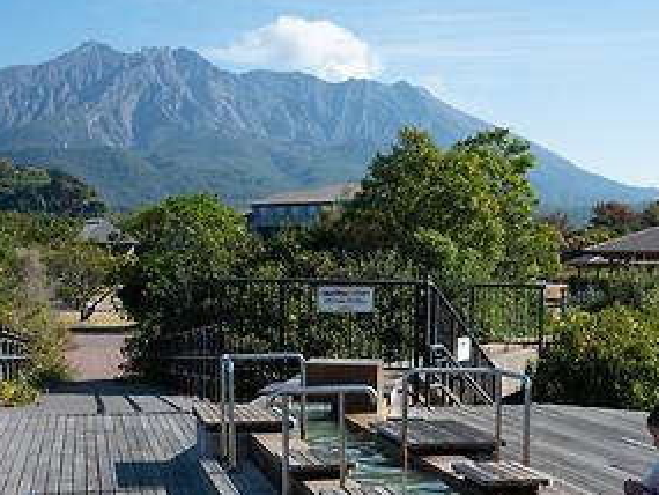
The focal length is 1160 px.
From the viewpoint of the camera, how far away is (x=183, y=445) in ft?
34.2

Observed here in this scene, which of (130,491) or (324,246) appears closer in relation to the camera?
(130,491)

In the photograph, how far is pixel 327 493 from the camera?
6.17m

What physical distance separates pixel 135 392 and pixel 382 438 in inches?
445

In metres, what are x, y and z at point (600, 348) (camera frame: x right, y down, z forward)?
(3.60, 1.34, 15.24)

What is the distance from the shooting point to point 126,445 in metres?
10.5

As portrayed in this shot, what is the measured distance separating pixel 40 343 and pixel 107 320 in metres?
35.5

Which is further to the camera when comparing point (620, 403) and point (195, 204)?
point (195, 204)

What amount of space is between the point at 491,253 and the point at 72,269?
94.5ft

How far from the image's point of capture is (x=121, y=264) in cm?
5060

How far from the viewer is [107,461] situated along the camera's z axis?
9.61 m

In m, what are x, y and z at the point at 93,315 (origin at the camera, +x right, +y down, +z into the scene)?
(-12.58, 3.69, 63.09)

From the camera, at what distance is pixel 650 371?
49.4 ft

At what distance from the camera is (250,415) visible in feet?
30.0

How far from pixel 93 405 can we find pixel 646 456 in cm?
935

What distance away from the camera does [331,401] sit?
38.3 ft

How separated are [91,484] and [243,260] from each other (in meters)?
13.6

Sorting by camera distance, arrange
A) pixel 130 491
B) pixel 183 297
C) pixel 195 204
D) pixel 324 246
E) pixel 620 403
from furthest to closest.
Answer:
pixel 195 204, pixel 324 246, pixel 183 297, pixel 620 403, pixel 130 491

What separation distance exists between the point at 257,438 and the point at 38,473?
1.79m

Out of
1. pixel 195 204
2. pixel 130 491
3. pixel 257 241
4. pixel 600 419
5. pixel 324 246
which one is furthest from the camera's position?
pixel 195 204

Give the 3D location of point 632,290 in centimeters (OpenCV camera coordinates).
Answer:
(673, 95, 2549)

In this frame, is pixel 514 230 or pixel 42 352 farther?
pixel 514 230

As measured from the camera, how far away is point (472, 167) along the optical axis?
118ft
